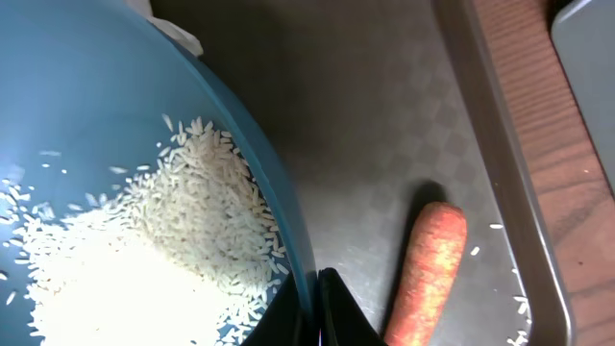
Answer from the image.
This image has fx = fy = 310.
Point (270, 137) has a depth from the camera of 18.4 centimetres.
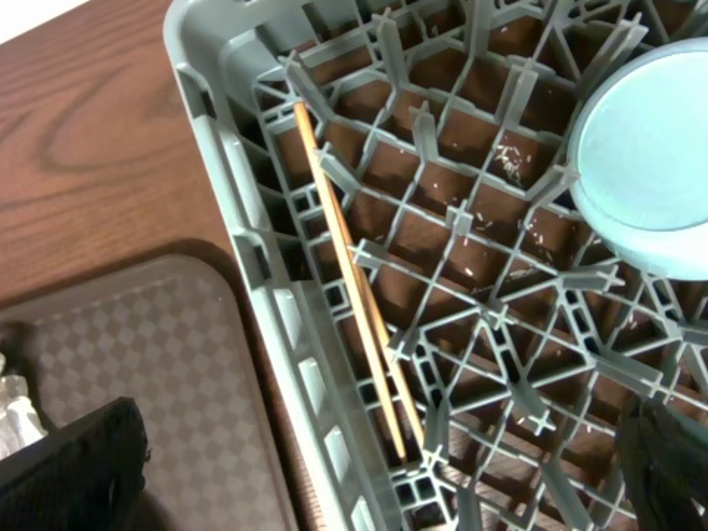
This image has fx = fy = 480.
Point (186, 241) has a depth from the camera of 35.5 centimetres.
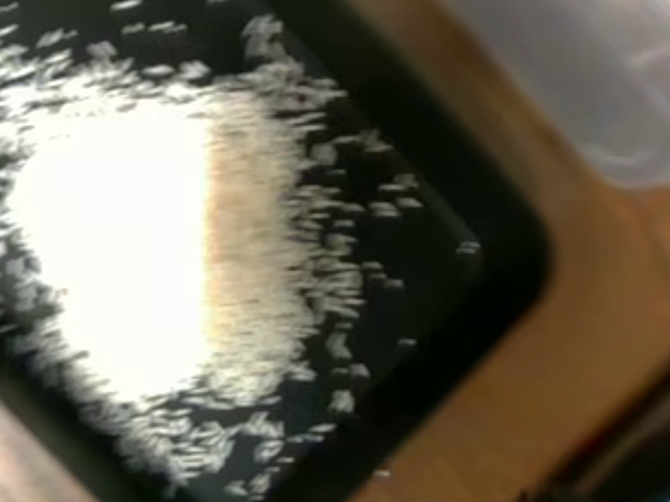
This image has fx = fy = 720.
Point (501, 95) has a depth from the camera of 32.4 centimetres.
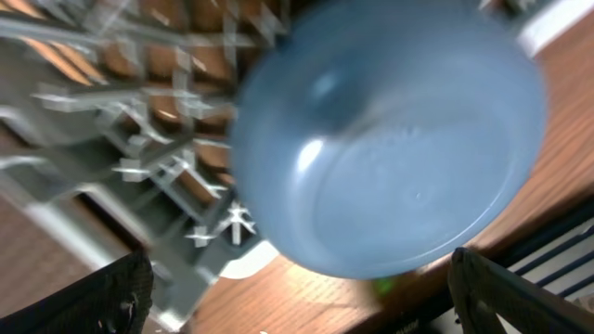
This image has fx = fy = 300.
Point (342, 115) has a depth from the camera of 14.2 centimetres.
